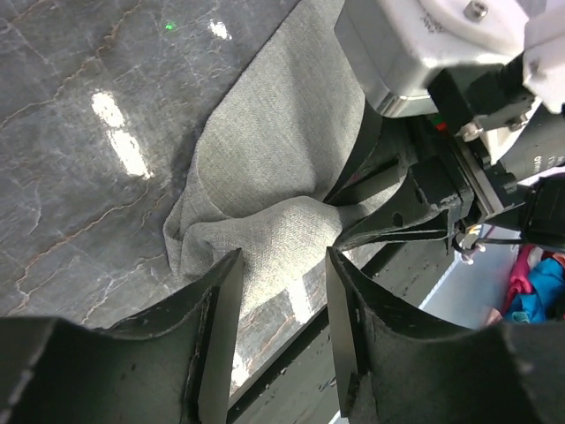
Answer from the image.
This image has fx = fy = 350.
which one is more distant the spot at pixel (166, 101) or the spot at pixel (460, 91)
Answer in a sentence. Checking the spot at pixel (166, 101) against the spot at pixel (460, 91), the farther from the camera turns out to be the spot at pixel (166, 101).
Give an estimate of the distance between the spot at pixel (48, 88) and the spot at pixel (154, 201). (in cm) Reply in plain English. Straight-line distance, the spot at pixel (48, 88) to the spot at pixel (154, 201): 6.3 cm.
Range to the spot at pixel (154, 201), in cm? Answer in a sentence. From the viewpoint of this photo, the spot at pixel (154, 201) is 17.1 cm away.
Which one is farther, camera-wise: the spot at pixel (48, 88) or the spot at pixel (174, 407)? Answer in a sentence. Between the spot at pixel (48, 88) and the spot at pixel (174, 407), the object deeper in the scene is the spot at pixel (48, 88).
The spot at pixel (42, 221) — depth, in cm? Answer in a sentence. The spot at pixel (42, 221) has a depth from the camera of 14.0 cm.
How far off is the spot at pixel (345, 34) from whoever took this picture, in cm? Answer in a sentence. The range from the camera to the spot at pixel (345, 34) is 11.0 cm.
